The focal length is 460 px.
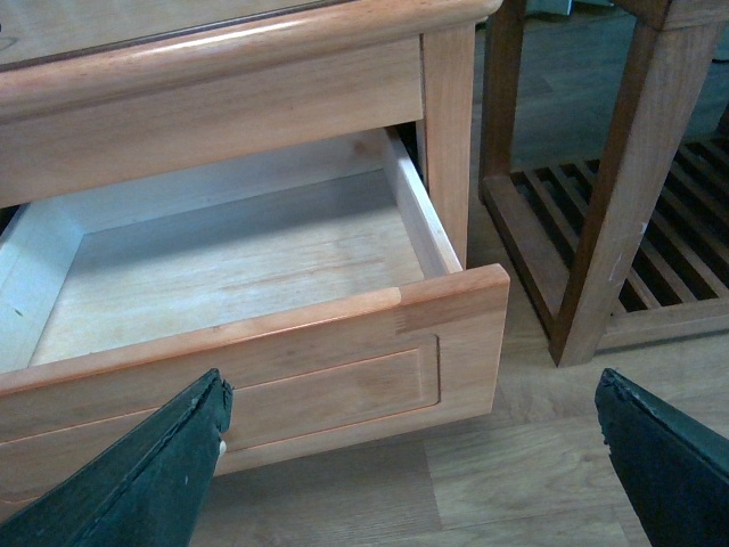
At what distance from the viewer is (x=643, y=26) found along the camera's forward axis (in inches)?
13.67

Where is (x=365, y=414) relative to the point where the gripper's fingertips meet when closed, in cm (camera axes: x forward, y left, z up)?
(19.3, 0.8, -6.5)

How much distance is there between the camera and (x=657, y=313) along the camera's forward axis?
0.611 meters

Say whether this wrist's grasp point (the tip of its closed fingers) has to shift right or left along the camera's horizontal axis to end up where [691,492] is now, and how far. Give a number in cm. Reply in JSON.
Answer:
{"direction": "right", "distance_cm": 4.6}

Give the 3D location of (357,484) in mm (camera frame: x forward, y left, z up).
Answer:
(559, 10, -255)

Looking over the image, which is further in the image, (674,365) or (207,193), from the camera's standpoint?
(674,365)

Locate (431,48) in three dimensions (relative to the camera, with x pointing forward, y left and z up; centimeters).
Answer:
(30.8, -4.5, 15.8)

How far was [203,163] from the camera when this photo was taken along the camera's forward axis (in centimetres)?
33.5

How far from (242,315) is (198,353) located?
0.523ft

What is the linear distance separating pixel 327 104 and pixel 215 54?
80 millimetres

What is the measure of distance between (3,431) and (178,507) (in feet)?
0.758

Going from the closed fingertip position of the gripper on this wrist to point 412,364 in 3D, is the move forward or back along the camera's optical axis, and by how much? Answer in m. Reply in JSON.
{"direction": "forward", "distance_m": 0.163}

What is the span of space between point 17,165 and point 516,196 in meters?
0.736

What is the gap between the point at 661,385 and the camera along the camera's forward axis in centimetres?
59.8

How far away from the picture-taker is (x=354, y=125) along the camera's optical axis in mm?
338

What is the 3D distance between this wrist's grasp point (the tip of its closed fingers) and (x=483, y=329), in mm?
163

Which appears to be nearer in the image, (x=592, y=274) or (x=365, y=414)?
(x=365, y=414)

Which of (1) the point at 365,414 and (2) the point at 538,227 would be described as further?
(2) the point at 538,227

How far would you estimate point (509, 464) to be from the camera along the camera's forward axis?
0.553 m

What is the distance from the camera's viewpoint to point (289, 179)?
19.33 inches

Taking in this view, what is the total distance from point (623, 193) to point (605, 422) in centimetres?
40.5

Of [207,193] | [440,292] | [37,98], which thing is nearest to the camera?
[440,292]

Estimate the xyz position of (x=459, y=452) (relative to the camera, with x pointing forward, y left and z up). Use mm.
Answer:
(571, -119, -220)

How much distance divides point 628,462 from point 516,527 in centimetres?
49.7

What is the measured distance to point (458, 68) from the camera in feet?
1.060

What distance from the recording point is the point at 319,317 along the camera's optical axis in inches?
8.93

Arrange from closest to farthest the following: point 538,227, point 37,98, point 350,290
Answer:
point 37,98, point 350,290, point 538,227
